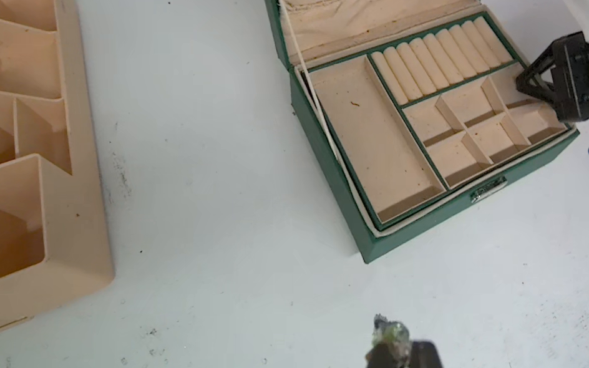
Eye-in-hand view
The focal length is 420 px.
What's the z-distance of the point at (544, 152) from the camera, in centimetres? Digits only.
33.4
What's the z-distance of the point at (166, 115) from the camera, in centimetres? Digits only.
48.7
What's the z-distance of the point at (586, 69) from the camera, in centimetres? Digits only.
28.5
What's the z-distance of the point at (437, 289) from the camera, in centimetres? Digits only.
38.6
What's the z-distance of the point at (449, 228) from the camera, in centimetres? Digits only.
40.1
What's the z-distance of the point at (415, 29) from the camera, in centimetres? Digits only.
40.8
